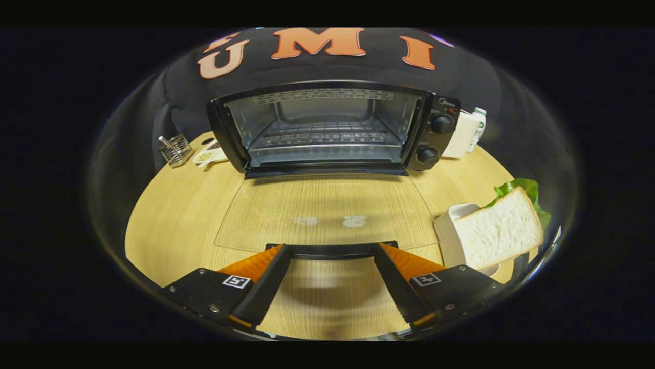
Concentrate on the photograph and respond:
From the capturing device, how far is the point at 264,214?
0.246m

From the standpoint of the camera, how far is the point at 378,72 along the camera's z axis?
45.9 cm

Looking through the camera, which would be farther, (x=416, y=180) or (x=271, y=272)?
(x=416, y=180)

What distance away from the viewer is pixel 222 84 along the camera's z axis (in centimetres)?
45.4

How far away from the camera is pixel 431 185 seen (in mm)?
280

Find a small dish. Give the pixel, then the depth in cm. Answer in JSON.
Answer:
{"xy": [209, 154], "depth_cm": 38.8}

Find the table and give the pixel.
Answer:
(173, 214)

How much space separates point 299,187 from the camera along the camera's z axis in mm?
283

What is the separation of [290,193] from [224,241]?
145mm

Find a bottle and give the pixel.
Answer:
[481, 118]

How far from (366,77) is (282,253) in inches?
26.88

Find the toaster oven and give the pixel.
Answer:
(332, 128)

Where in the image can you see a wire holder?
(175,149)

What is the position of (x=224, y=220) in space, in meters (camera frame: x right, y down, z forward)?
(-0.181, 0.056, 0.238)

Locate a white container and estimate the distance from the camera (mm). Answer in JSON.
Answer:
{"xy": [460, 136], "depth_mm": 268}

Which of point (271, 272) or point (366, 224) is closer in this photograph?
point (271, 272)

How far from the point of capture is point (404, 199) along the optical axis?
0.260 m

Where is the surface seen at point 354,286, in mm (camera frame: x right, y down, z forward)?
(27, 130, 169)

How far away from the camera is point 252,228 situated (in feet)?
0.752

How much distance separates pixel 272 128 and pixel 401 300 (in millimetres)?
407

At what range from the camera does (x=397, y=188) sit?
27.7 cm

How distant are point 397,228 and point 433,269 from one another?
0.142 m

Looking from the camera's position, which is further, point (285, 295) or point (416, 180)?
point (416, 180)
